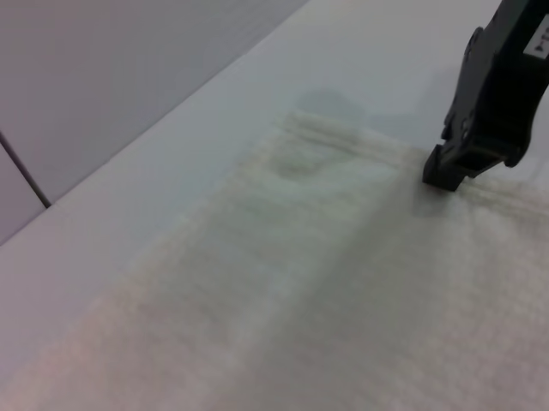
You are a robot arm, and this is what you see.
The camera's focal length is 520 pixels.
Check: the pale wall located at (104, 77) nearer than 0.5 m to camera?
Yes.
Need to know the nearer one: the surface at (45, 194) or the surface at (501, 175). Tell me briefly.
The surface at (501, 175) is nearer the lens.
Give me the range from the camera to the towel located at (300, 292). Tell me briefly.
About 0.272 m.
